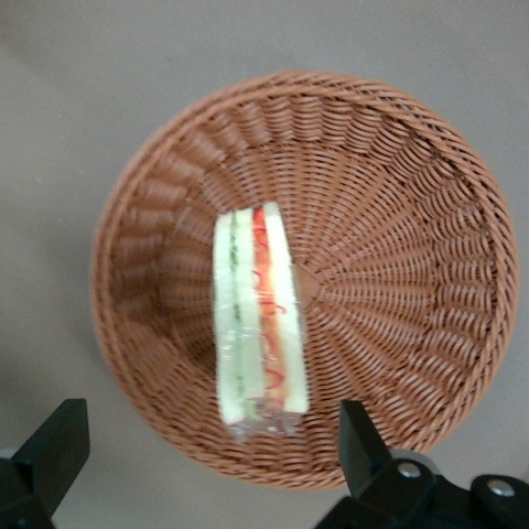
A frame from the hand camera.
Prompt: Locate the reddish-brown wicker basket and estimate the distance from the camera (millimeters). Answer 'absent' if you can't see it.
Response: (412, 222), 324 mm

